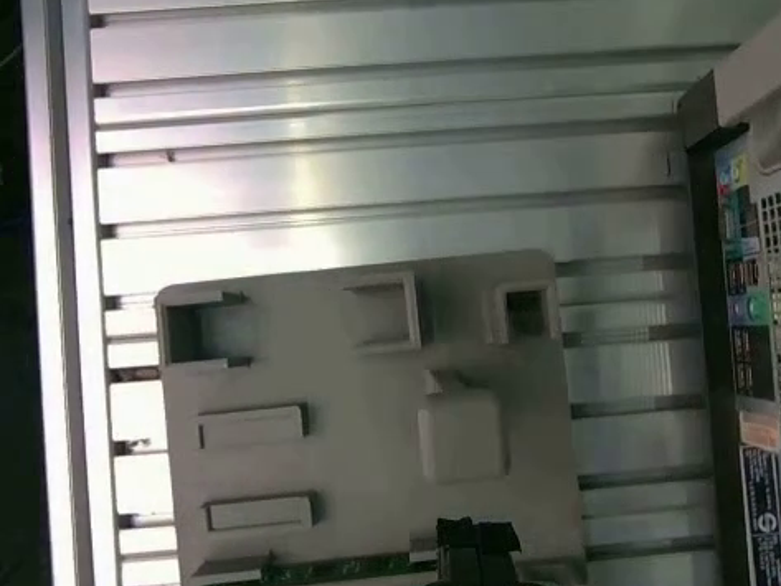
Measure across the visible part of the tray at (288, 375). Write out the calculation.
True size ≈ 21.6 cm
Opposite edges: (170, 469), (569, 426)
Apparent size = √((569 − 170)² + (469 − 426)²) = 401 px
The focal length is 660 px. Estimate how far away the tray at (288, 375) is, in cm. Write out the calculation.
Distance from the camera = focal length × true size ÷ apparent size = 660 × 21.6 ÷ 401 = 35.6 cm
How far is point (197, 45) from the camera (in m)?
0.365
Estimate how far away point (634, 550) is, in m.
0.363
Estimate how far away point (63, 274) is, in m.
0.360
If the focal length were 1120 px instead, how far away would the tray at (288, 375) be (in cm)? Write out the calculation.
Distance from the camera = focal length × true size ÷ apparent size = 1120 × 21.6 ÷ 401 = 60.3 cm
